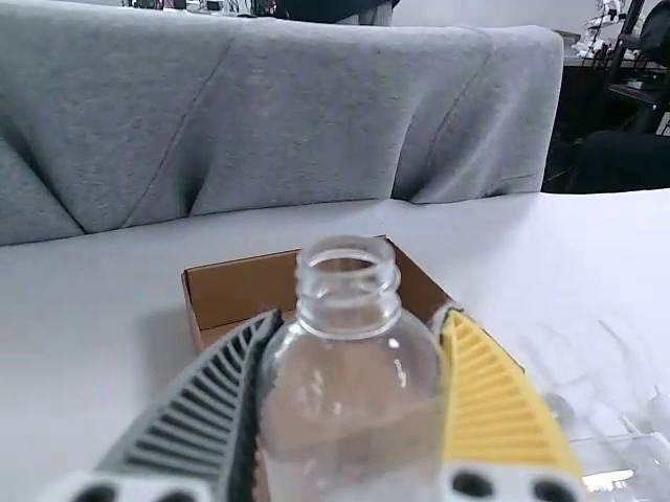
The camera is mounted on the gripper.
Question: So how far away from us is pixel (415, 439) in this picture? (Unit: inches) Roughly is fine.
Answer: 4 inches

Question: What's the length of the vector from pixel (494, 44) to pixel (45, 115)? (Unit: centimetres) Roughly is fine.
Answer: 40 centimetres

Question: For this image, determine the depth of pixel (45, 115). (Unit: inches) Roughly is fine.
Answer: 15 inches

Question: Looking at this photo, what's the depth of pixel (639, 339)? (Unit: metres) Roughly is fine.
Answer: 0.35 metres

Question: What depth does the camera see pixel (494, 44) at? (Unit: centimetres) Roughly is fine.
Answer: 45 centimetres

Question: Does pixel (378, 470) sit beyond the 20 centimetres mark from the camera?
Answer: nope

